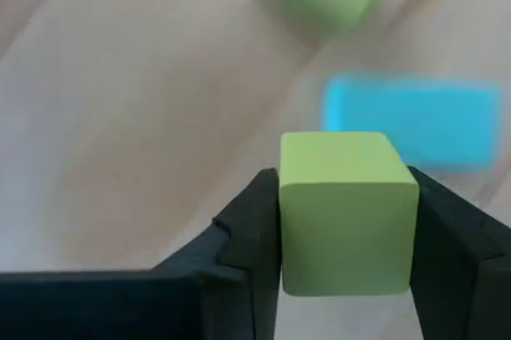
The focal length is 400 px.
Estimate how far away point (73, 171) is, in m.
0.127
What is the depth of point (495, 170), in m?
0.167
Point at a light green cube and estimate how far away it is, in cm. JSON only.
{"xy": [346, 212], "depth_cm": 8.4}
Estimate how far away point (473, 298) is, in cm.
6.4
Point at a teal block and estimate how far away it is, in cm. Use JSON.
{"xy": [412, 122], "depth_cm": 13.1}
